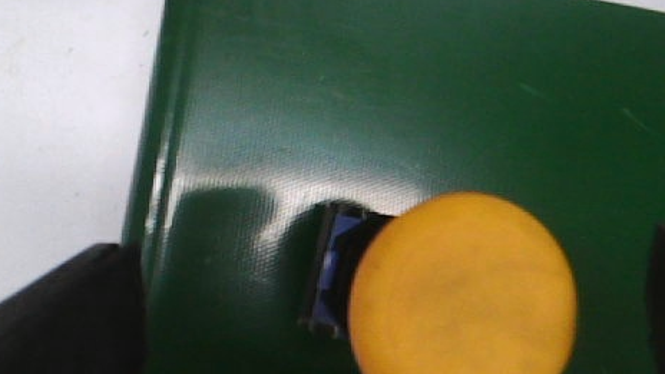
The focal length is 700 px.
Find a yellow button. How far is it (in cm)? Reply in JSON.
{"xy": [462, 298], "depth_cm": 11.5}
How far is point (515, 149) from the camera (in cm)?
19.8
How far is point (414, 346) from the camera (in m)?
0.11
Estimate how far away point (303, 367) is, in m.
0.18
